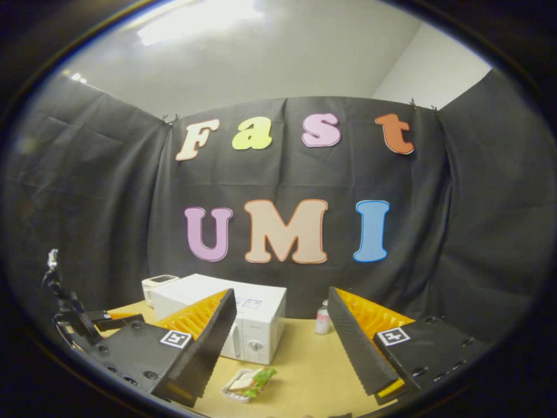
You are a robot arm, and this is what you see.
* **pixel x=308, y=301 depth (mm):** 729
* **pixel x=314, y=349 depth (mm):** 476
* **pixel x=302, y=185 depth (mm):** 805
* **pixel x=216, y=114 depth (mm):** 1018
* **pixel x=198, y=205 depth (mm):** 921
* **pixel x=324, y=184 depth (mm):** 784
